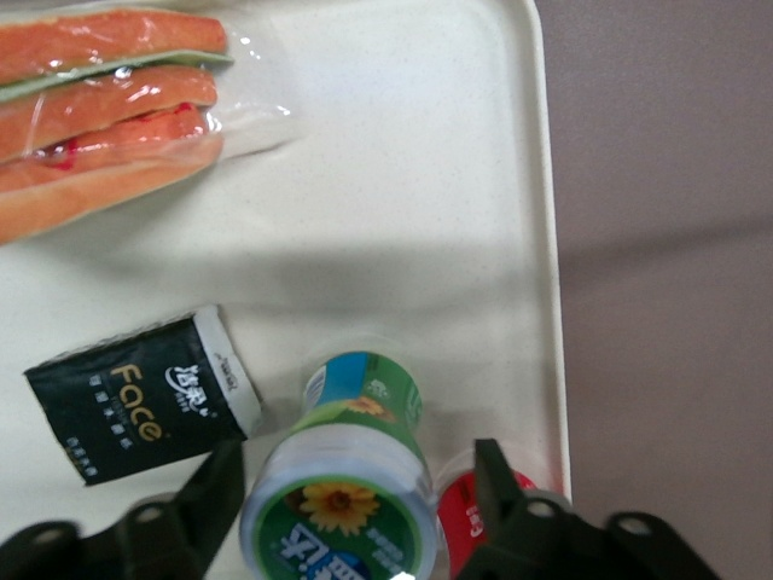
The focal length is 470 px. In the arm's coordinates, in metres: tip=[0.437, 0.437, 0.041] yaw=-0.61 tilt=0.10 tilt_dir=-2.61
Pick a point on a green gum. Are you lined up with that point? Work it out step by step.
Green gum: pixel (352, 485)
Spot straight below the gripper: (362, 450)
Error right in the image ≈ 0.001 m
Error up in the image ≈ 0.009 m, after correcting for the viewing angle (in raw pixels, the point is below the landing spot)
Image right, in the arm's axes = (cos(yaw), sin(yaw)) = (cos(-0.61), sin(-0.61)) = (0.820, -0.573)
Image up, in the arm's axes = (-sin(yaw), cos(yaw)) = (0.573, 0.820)
Move = error right × image right + error up × image up = 0.001 × (0.820, -0.573) + 0.009 × (0.573, 0.820) = (0.006, 0.007) m
Goal = tip + move = (0.437, 0.437) + (0.006, 0.007) = (0.443, 0.444) m
Distance to move = √(0.006² + 0.007²) = 0.009 m
Lined up (within 0.02 m)? 0.009 < 0.02, so yes
